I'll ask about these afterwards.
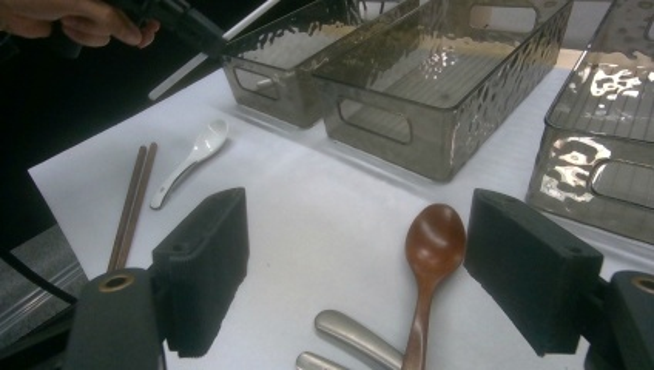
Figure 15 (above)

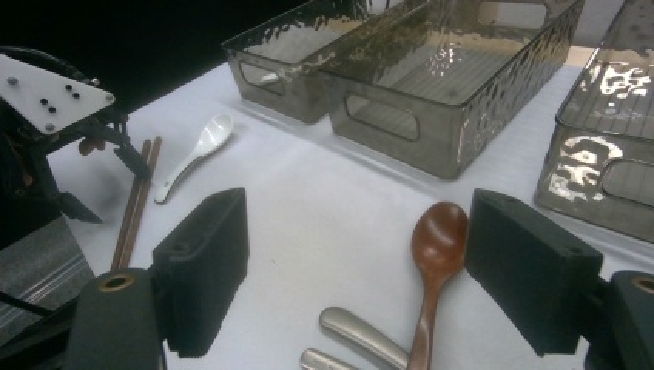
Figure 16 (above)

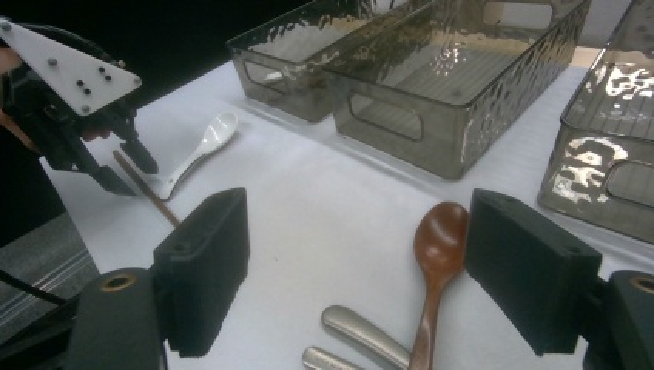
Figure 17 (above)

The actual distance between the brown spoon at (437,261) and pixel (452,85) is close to 259mm.
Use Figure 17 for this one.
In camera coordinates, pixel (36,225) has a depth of 1318mm.
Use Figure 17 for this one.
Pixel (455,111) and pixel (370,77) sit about 163mm from each other.
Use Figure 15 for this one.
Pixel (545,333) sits 72mm from the camera.
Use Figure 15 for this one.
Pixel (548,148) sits 219mm from the camera.
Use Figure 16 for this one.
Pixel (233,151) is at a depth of 391mm.
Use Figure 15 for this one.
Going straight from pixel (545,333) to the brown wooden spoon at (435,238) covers 166mm.
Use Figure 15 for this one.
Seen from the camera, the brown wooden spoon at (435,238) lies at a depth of 235mm.
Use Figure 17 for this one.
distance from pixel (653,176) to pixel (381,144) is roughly 203mm
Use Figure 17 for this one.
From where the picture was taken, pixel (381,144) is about 332mm away.
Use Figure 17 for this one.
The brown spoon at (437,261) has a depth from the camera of 224mm.
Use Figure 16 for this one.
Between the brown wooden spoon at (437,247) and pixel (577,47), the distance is 369mm.
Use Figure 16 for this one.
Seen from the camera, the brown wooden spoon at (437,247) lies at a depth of 229mm.
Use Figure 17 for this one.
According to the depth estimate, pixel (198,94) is 517mm from the camera.
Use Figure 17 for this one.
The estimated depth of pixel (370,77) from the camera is 384mm.
